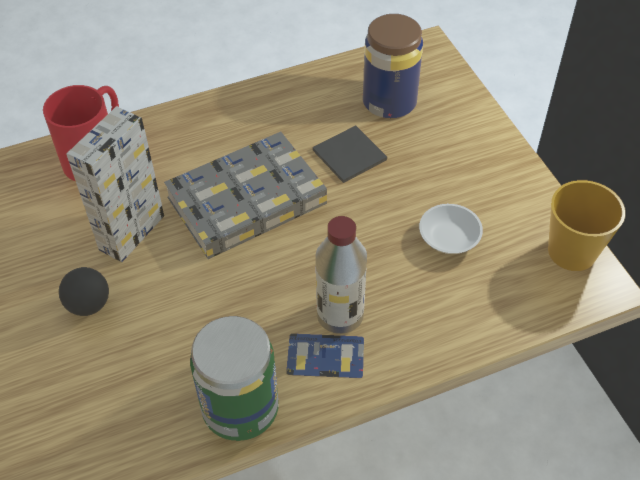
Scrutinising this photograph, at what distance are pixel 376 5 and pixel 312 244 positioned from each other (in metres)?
1.588

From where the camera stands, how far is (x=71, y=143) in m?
1.127

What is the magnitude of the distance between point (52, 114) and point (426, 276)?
0.517m

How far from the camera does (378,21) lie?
1184 mm

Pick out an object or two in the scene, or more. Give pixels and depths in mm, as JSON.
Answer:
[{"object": "bottle", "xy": [340, 277], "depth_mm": 953}, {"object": "bowl", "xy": [451, 228], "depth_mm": 1130}]

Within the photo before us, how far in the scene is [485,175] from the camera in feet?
3.901

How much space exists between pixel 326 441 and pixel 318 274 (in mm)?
845

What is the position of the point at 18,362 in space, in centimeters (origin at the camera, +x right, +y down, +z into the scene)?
(-34.2, 13.9, 102.2)

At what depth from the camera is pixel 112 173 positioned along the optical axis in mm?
1007

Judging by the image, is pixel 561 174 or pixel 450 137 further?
pixel 561 174

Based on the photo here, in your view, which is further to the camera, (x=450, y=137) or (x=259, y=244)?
(x=450, y=137)

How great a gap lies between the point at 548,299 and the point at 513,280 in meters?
0.047

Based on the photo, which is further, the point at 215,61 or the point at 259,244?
the point at 215,61

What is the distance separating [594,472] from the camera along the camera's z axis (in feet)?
5.578

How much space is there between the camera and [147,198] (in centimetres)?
109.5

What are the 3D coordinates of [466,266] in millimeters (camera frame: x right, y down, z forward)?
(179, 32, 1099)

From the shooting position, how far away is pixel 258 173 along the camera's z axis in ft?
3.785

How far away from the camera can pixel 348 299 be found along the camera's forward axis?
988 millimetres
